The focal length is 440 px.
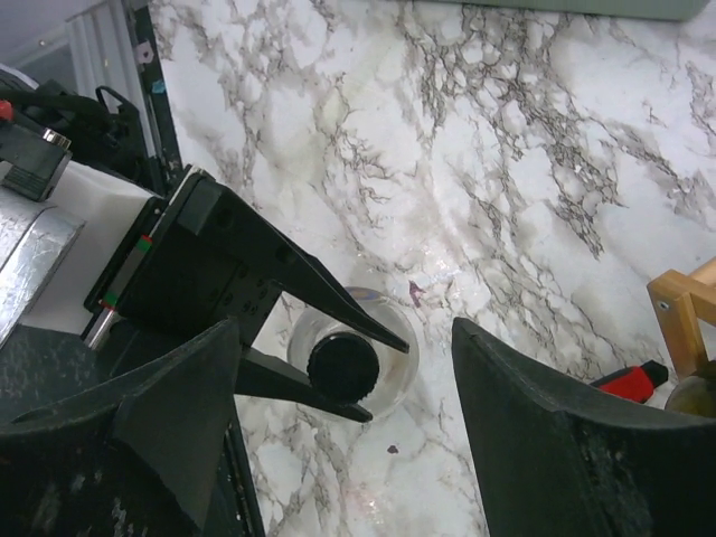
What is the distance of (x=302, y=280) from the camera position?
0.193 meters

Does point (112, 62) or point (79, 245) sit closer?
point (79, 245)

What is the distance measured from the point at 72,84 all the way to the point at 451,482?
0.690 metres

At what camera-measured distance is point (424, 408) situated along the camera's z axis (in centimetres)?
40.2

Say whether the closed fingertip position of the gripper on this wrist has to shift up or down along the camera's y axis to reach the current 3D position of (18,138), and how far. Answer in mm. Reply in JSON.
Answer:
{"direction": "up", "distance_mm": 63}

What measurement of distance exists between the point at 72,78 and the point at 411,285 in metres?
0.559

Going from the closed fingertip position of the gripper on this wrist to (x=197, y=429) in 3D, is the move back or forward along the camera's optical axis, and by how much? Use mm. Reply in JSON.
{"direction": "back", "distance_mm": 39}

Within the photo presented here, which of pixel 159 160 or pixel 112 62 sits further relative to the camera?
pixel 112 62

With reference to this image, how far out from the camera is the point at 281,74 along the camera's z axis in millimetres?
528

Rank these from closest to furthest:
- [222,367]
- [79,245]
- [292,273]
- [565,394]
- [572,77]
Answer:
1. [565,394]
2. [222,367]
3. [79,245]
4. [292,273]
5. [572,77]

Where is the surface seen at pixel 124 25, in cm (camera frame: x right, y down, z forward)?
(-33.3, -34.7, 60.9)

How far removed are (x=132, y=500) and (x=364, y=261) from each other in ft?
1.234

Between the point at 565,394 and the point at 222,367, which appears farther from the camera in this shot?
the point at 222,367

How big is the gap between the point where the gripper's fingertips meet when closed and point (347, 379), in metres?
0.035

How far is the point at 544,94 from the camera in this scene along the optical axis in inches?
17.72

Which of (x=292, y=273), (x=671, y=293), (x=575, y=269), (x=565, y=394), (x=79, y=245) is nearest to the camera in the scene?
(x=565, y=394)

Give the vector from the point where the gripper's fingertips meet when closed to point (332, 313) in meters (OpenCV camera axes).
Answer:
(-0.007, 0.000, 0.051)

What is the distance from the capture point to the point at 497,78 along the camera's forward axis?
46.5cm

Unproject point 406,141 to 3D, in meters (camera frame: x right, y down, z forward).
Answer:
(0.048, -0.140, 0.471)

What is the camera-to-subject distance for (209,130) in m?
0.531

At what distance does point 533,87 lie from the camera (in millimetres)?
454

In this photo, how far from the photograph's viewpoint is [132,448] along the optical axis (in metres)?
0.080

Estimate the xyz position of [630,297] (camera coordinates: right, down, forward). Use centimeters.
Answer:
(24.0, 2.3, 38.8)

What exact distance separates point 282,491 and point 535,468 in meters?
0.391

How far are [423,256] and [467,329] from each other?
1.019ft

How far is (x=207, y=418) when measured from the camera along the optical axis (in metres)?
0.117

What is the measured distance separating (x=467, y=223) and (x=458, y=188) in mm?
38
